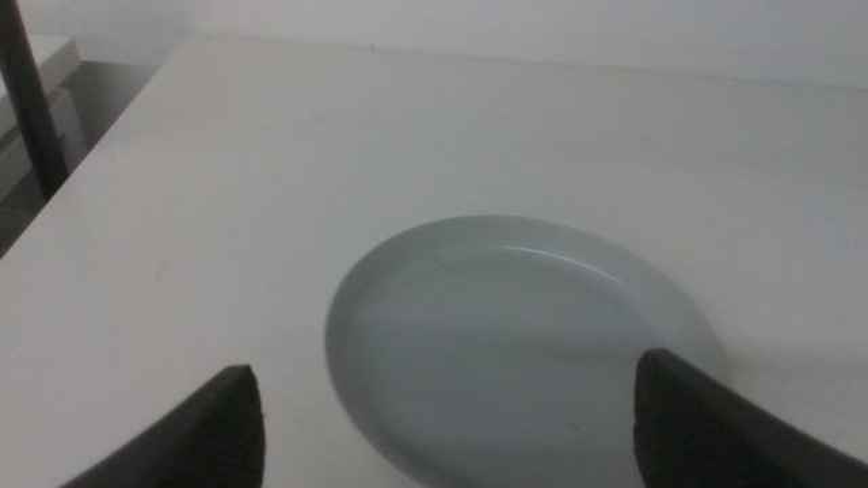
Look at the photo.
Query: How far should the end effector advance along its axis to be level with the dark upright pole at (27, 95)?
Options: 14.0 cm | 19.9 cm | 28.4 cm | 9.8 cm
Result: 28.4 cm
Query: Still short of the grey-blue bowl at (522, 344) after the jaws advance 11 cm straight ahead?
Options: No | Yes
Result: Yes
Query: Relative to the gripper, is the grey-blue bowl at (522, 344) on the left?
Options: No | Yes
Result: No
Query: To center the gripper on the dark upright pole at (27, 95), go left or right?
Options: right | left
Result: left
